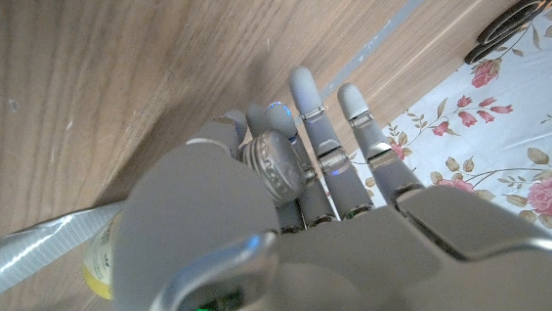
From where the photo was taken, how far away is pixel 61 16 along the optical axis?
10.0cm

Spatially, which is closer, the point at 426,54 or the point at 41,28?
the point at 41,28

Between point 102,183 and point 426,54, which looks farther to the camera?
point 426,54

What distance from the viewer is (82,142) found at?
0.487ft

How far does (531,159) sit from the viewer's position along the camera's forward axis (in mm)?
307

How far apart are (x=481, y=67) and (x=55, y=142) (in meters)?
0.54

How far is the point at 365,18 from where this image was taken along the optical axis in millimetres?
183

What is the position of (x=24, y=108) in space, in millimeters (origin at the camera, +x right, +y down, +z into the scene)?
(-132, -22, 118)

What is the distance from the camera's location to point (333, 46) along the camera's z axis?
0.625 ft

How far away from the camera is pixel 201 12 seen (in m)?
0.12

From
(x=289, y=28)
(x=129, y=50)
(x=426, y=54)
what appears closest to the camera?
(x=129, y=50)

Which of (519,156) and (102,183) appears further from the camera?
(519,156)

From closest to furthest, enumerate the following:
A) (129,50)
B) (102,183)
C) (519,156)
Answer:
(129,50) < (102,183) < (519,156)

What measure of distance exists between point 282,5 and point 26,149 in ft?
0.58

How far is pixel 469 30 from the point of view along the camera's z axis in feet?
0.93

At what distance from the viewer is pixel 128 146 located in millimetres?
169

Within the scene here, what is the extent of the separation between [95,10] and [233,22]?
0.07m

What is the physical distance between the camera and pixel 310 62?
191mm

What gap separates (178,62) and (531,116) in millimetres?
468

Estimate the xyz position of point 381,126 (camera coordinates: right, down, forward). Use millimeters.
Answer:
(205, -50, 421)

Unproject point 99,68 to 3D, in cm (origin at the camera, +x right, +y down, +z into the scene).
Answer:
(-9.5, -4.2, 12.1)

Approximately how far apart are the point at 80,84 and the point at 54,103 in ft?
0.06

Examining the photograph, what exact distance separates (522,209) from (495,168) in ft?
0.20
